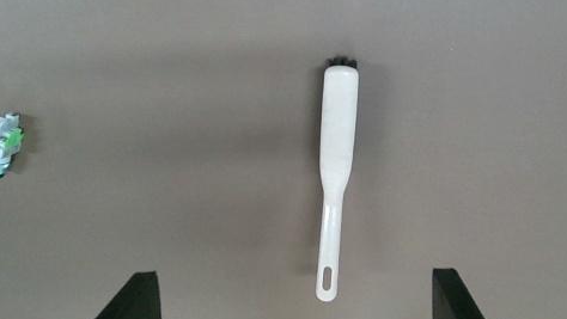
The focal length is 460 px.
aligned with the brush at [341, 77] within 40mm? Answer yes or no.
no

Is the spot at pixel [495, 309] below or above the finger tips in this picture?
below

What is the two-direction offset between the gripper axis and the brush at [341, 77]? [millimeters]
right: 30mm; up: 54mm

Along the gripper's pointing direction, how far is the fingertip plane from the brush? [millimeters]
roughly 361mm

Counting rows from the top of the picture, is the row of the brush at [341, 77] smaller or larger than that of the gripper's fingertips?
smaller

